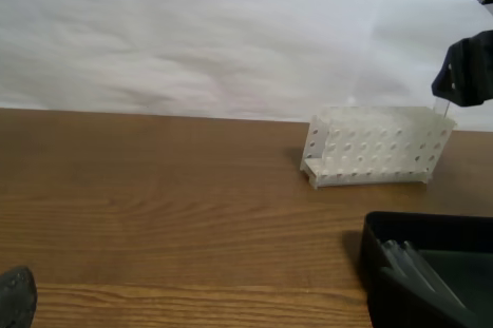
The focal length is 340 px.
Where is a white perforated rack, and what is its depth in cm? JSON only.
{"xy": [372, 145], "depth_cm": 44.1}
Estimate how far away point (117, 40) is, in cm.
56.9
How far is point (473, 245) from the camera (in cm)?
35.4
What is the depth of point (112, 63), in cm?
58.9
